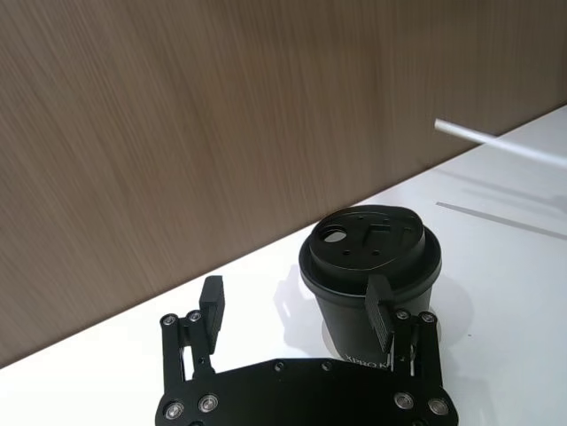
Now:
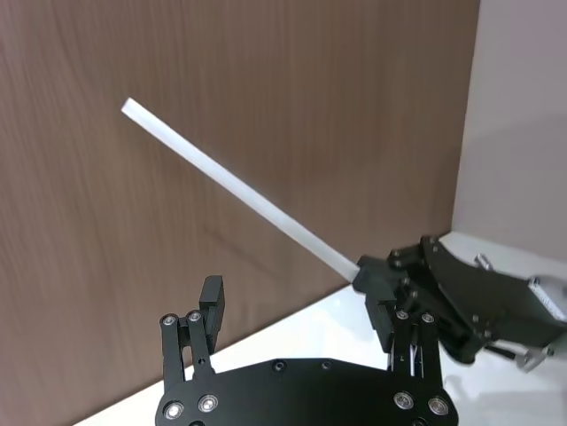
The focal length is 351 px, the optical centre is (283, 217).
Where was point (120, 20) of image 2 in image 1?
out of view
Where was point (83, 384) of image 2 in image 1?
[200, 243]
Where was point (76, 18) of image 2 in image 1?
out of view
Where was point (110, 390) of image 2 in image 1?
[222, 250]
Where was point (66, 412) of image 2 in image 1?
[190, 265]
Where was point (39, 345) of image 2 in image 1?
[159, 204]
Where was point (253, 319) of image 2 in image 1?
[349, 191]
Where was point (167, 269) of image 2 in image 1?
[259, 134]
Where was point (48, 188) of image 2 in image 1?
[142, 50]
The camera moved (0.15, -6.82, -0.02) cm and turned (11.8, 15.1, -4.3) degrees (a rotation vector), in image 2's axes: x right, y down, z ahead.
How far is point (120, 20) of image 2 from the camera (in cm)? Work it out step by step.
Match in image 1: out of view, so can't triangulate
Estimated depth ≈ 27.4 cm
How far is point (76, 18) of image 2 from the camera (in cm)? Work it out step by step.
Match in image 1: out of view, so can't triangulate
Estimated depth ≈ 25.6 cm
